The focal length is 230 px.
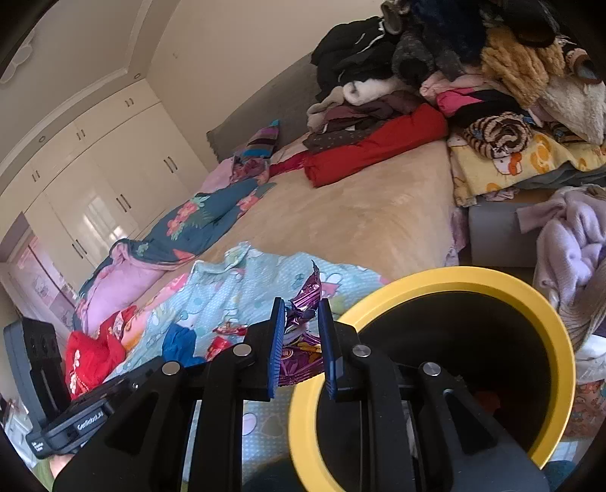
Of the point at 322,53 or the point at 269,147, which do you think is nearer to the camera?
the point at 322,53

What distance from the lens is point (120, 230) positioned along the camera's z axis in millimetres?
2172

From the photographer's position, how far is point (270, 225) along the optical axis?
28.84 inches

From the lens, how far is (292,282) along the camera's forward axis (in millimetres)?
390

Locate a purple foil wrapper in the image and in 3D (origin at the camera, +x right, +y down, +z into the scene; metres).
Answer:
[305, 298], at (0.002, 0.030, 0.136)

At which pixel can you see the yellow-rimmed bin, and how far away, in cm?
(473,276), 19.5 cm

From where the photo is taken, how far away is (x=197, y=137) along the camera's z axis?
2.542m

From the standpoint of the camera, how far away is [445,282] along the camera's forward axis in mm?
215

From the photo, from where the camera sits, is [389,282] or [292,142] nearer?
[389,282]

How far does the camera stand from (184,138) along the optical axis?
8.770 ft

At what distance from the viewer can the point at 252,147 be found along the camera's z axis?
155.0 centimetres

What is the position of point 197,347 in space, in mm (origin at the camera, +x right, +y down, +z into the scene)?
(-204, 195, 395)

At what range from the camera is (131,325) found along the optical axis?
0.566 metres

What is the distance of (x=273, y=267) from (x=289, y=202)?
415 millimetres

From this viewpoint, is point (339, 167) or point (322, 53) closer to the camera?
point (339, 167)

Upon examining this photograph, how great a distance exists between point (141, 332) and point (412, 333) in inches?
27.72

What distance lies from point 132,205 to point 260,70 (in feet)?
6.980

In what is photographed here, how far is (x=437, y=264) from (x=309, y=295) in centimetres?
43.8

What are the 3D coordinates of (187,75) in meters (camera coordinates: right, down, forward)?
(-1.261, -1.919, 1.810)
